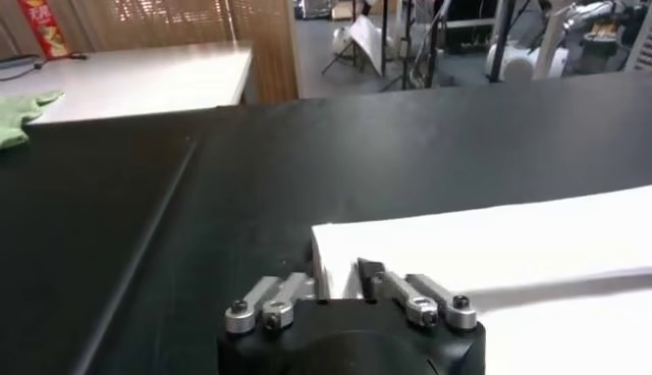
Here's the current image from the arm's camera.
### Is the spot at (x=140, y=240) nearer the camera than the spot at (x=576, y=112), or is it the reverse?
the spot at (x=140, y=240)

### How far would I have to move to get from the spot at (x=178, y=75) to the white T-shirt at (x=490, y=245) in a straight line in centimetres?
76.7 cm

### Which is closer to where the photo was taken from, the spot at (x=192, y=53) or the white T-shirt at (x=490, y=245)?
the white T-shirt at (x=490, y=245)

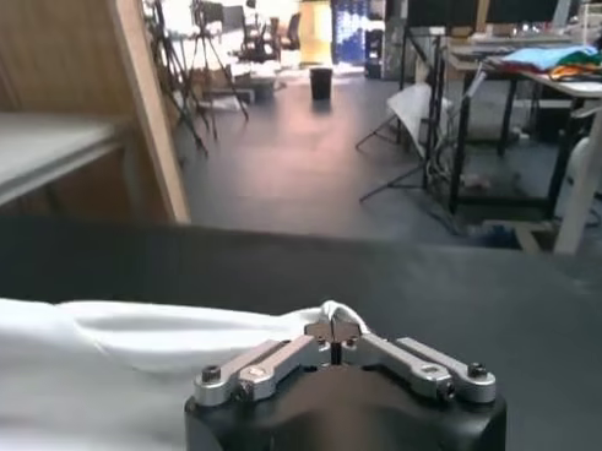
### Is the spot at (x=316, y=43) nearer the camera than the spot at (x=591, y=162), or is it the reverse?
the spot at (x=591, y=162)

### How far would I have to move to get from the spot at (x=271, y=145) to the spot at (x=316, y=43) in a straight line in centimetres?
317.8 cm

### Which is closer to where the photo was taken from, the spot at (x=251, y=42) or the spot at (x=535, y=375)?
the spot at (x=535, y=375)

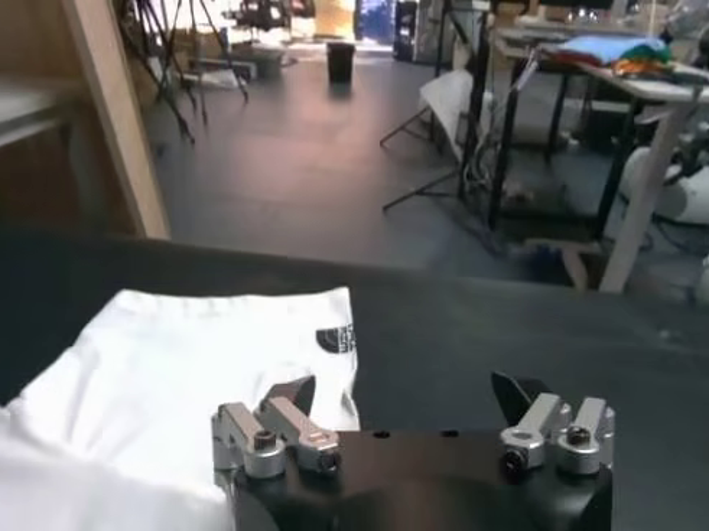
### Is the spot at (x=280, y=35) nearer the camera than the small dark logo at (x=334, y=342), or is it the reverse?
the small dark logo at (x=334, y=342)

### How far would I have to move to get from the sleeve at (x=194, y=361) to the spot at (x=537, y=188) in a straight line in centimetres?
258.2 cm

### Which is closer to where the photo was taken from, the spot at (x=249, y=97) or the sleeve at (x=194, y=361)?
the sleeve at (x=194, y=361)

